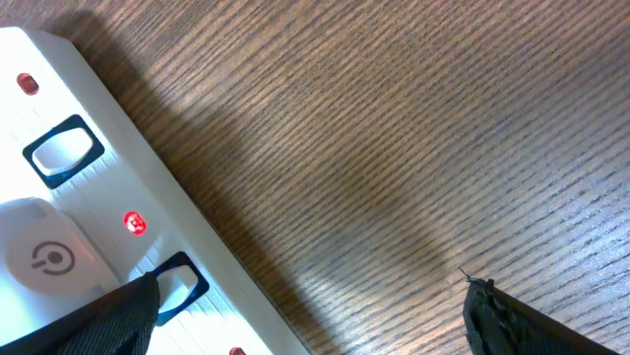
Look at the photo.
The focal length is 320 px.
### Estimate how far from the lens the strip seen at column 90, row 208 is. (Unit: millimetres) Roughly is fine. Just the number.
99

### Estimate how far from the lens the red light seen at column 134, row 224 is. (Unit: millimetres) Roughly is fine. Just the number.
100

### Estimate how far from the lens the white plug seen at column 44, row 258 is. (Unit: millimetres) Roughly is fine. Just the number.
76

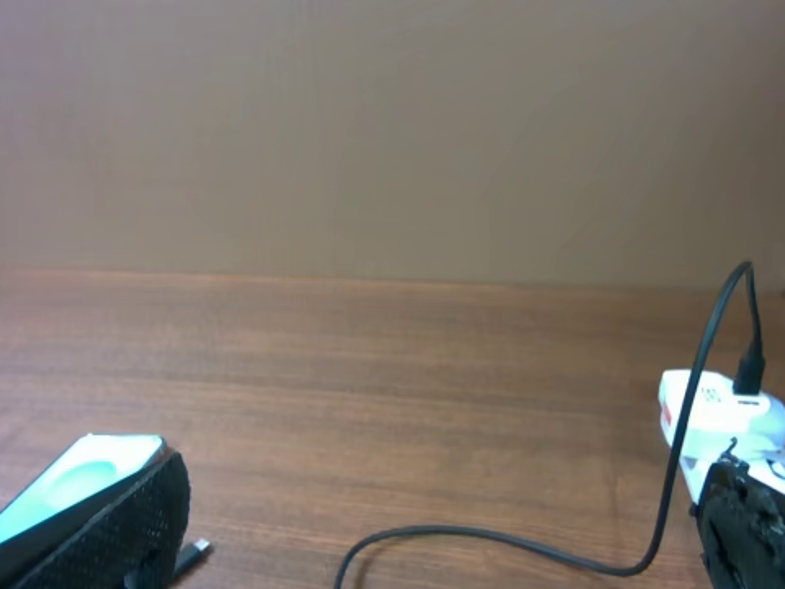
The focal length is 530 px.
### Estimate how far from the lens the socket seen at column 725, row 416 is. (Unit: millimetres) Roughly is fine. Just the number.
323

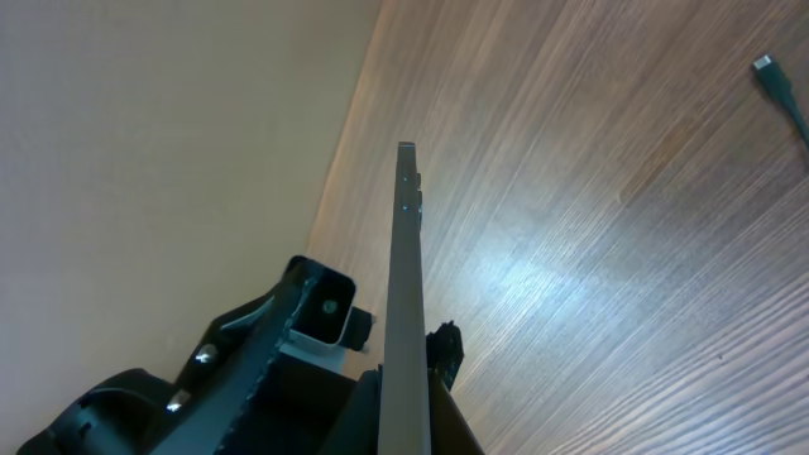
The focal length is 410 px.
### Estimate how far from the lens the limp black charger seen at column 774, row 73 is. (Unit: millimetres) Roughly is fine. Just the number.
294

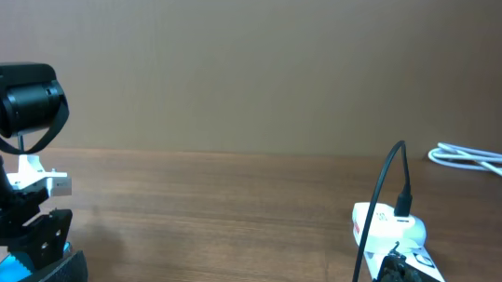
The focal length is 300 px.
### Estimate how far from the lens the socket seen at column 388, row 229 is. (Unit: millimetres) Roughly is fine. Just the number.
324

